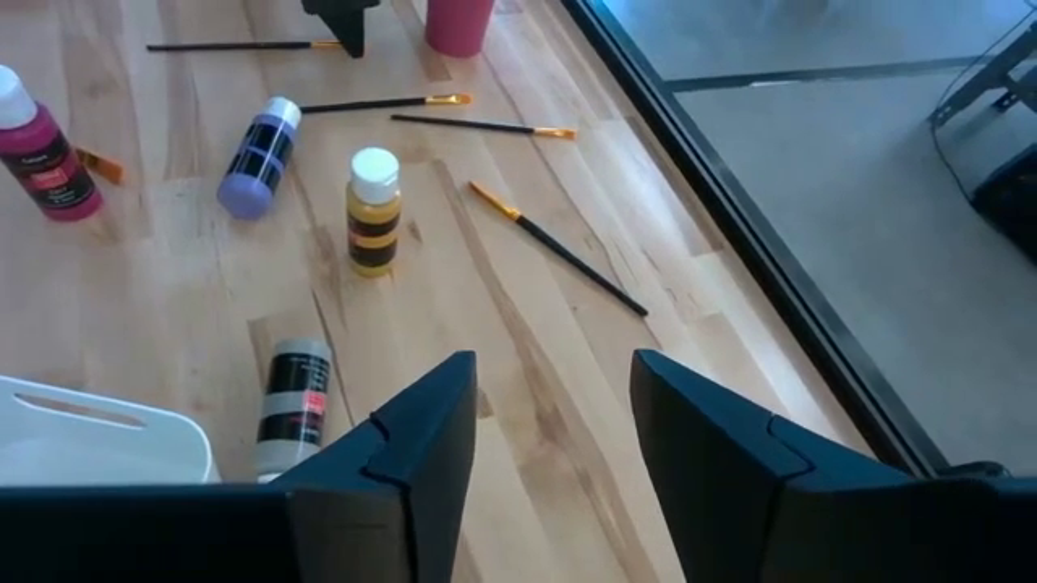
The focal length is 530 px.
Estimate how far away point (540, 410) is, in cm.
35.7
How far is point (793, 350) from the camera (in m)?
0.437
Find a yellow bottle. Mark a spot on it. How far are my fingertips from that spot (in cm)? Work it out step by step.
Where the fingertips would meet: at (567, 377), depth: about 10.9 cm
Yellow bottle: at (373, 211), depth: about 32.0 cm
Forward = object depth - fingertip depth = 32.0 - 10.9 = 21.1 cm
Right of the fingertips: about -9.7 cm
Down from the fingertips: about -6.4 cm
Total distance = sqrt(forward^2 + right^2 + down^2) = sqrt(21.1^2 + (-9.7)^2 + (-6.4)^2) = 24.1 cm
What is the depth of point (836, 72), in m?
2.462
